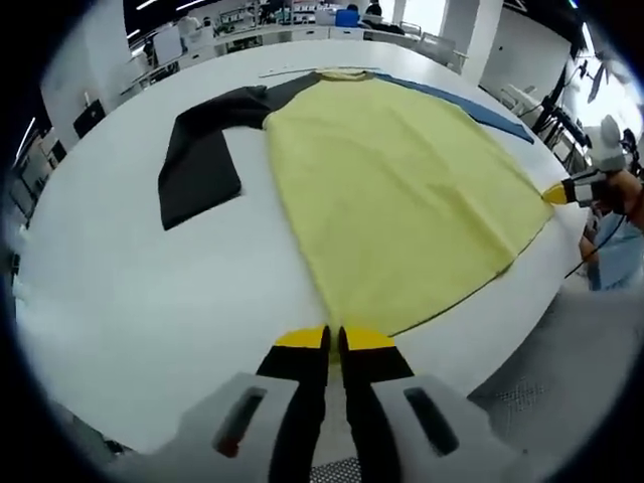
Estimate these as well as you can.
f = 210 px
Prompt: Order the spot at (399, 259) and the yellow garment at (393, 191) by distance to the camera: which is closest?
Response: the spot at (399, 259)

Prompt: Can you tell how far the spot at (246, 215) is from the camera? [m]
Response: 0.163 meters

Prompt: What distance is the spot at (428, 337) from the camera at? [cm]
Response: 12.0 centimeters

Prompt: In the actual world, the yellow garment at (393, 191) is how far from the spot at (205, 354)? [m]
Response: 0.195 meters

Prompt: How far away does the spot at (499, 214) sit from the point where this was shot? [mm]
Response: 172 millimeters

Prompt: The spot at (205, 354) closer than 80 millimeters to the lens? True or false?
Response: false

